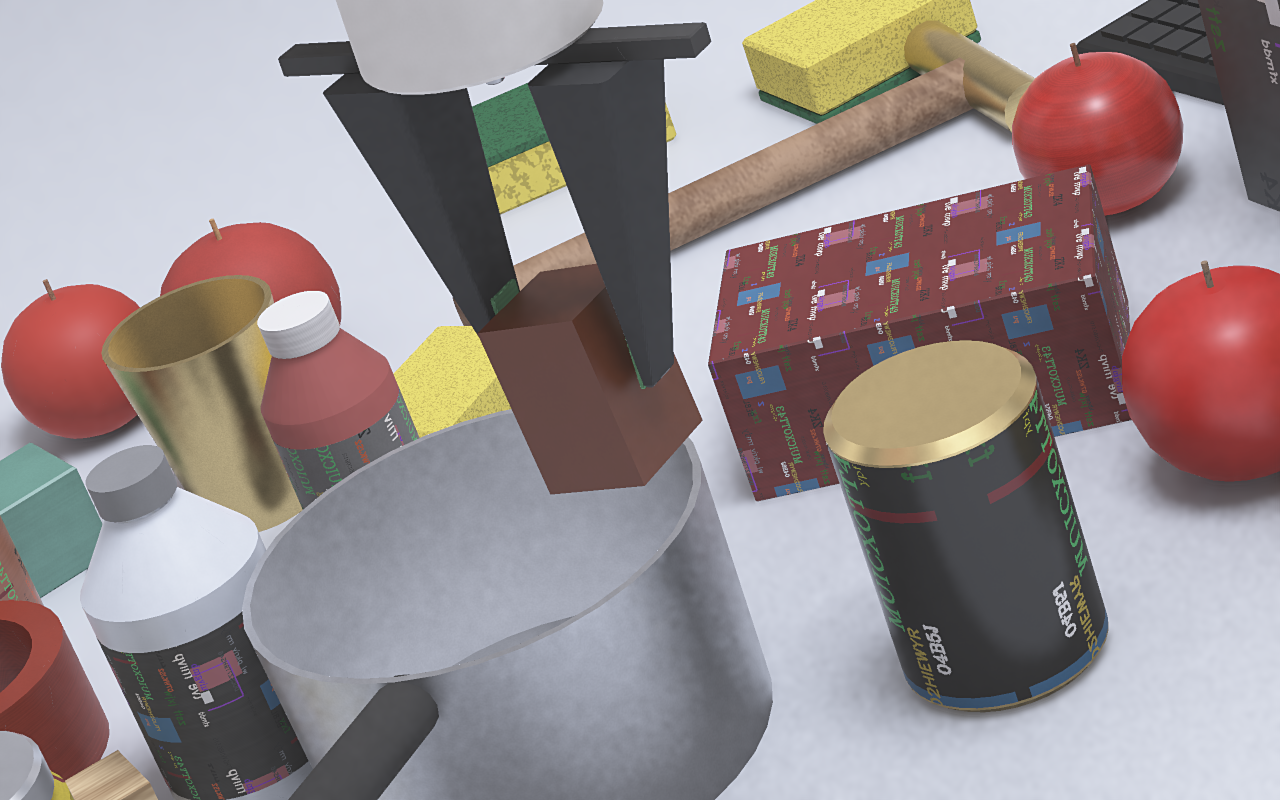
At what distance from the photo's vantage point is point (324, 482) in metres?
1.298

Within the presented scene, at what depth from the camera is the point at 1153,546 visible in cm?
117.4

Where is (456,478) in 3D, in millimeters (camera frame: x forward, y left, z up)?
(1221, 69, -29)

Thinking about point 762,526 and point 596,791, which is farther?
point 762,526

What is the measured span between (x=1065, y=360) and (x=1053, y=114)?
16.5 centimetres

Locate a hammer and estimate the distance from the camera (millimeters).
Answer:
(832, 141), 1506 millimeters

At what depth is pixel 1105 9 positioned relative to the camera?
1586mm

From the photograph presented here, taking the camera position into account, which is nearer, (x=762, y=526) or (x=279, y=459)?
(x=762, y=526)

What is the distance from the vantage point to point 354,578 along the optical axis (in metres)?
1.212

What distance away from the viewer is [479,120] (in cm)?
162.8

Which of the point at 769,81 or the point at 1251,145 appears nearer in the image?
the point at 1251,145

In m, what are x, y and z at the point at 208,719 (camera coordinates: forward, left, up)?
(1.176, 0.156, -0.116)

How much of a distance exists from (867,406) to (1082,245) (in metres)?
0.183

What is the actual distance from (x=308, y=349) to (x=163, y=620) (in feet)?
0.540

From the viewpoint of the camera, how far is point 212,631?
116.3cm

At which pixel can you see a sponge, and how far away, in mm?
(843, 51), 1561 mm

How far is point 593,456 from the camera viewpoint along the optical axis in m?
0.865

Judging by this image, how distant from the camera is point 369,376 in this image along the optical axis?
4.237 ft

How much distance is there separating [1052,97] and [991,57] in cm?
14.8
